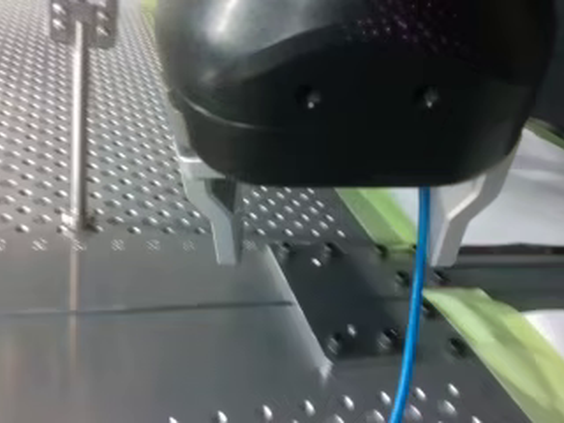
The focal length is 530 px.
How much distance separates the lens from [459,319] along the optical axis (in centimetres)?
31.4

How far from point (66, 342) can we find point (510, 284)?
0.952 feet

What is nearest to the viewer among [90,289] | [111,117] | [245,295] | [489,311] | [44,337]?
[44,337]

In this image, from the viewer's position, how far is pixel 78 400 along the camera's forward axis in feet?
0.702

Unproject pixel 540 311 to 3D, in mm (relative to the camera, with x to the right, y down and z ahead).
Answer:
(172, 66, 351)

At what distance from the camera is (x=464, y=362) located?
0.937 feet

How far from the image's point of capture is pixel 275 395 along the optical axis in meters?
0.238

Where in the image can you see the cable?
(413, 318)

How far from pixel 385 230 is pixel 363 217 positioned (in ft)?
0.064

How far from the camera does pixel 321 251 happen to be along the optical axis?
0.341 m

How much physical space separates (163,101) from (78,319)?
0.310 metres

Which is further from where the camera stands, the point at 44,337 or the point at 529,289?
the point at 529,289

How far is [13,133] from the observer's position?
0.399 meters

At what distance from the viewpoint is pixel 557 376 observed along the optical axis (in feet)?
0.946

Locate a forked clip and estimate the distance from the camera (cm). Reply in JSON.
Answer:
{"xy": [81, 18], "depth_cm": 26.3}

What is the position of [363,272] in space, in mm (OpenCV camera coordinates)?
(52, 39, 336)

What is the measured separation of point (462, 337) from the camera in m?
0.303

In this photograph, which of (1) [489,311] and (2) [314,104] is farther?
(1) [489,311]

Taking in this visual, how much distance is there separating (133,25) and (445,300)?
591 millimetres
